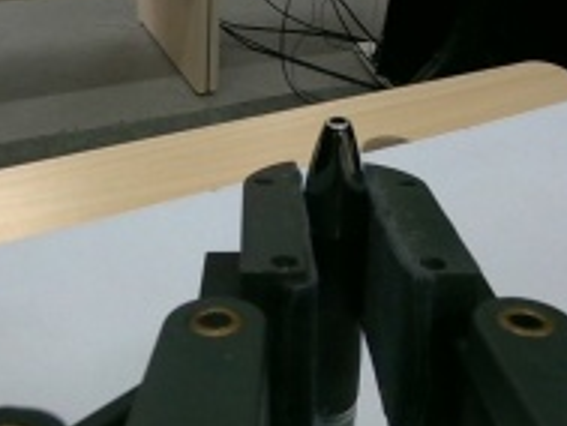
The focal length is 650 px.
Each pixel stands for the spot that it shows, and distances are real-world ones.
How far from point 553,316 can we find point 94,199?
1.206ft

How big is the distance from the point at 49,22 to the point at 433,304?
2.269 meters

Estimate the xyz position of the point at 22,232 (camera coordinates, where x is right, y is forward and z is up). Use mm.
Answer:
(-153, 380, -11)

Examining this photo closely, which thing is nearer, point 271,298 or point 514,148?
point 271,298

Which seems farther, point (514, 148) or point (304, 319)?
point (514, 148)

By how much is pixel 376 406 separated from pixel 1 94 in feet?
5.570

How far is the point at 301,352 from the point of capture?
0.263ft

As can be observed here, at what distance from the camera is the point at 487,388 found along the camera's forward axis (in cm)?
6.8

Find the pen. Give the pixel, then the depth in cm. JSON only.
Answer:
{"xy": [331, 412], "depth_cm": 11.5}

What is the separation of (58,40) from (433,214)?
6.997ft

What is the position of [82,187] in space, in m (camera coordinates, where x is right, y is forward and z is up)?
(-0.130, 0.417, 0.017)

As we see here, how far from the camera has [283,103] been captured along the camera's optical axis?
1808 mm

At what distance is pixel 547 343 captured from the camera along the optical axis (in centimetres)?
6.8

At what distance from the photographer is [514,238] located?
1.265 ft

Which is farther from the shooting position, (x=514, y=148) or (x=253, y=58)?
(x=253, y=58)

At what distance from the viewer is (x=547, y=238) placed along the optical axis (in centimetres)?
38.8

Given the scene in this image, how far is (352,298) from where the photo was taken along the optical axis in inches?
4.14

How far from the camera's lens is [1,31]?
2.034 m
